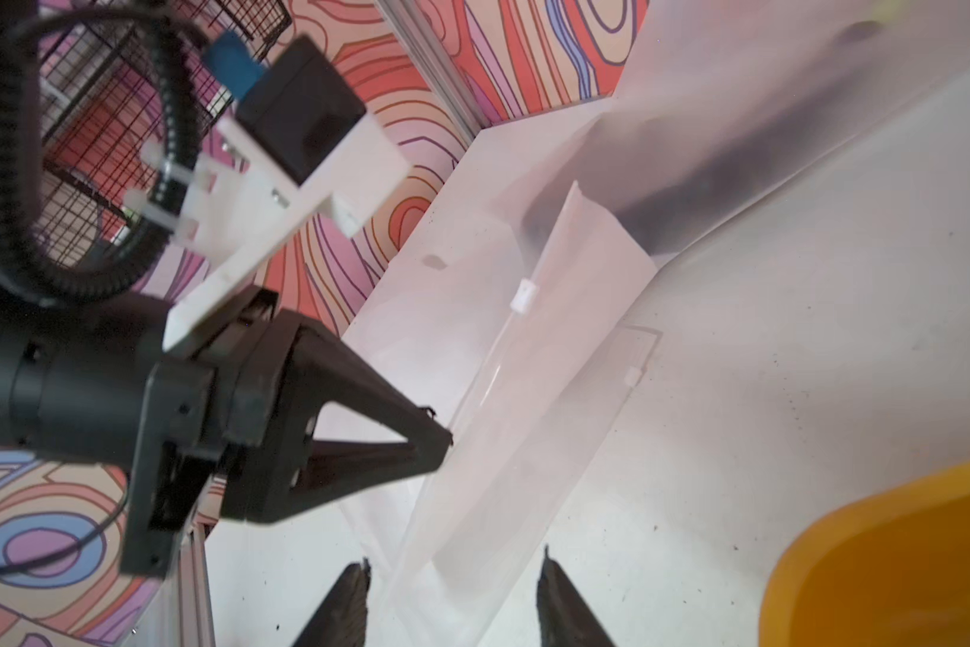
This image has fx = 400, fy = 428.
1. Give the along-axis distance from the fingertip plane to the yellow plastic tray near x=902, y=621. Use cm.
3.1 cm forward.
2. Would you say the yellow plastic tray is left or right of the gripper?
Pretty sure it's right.
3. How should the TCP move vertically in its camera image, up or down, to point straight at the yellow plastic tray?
Shift down.
